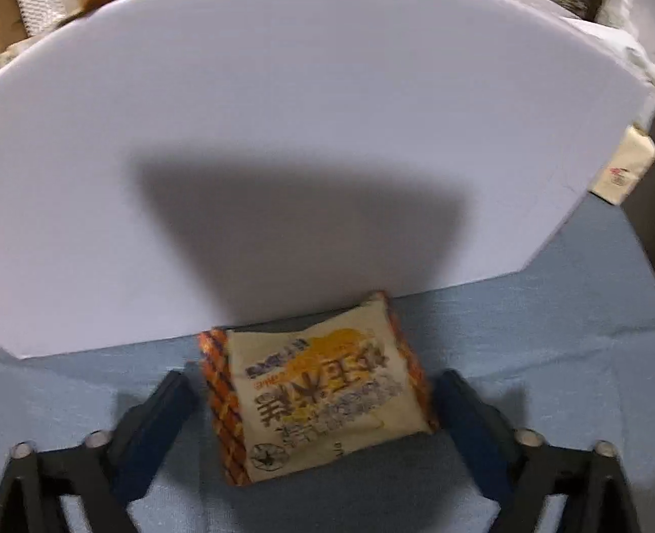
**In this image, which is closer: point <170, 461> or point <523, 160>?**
Point <523, 160>

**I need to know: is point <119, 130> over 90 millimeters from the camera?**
No

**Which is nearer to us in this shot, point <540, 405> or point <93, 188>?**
Point <93, 188>

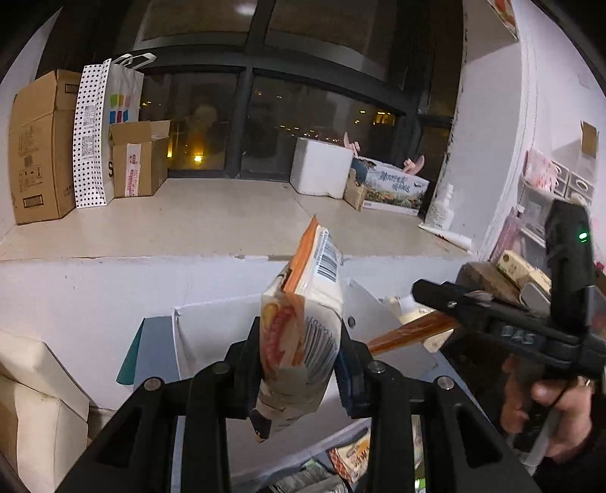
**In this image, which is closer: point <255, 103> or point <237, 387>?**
Point <237, 387>

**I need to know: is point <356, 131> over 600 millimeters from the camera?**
Yes

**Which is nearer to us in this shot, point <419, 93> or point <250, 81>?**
Point <250, 81>

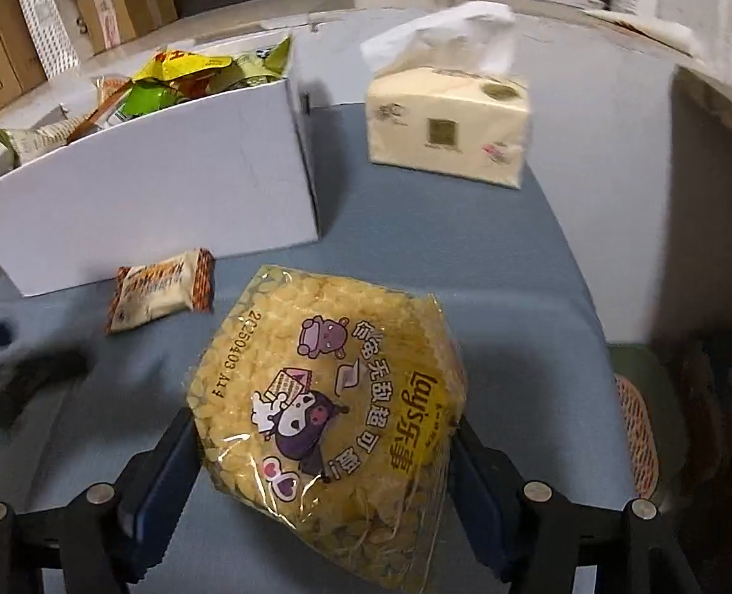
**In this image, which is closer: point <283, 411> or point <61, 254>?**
Point <283, 411>

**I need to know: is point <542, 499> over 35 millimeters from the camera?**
Yes

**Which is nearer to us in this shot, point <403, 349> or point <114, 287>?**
Point <403, 349>

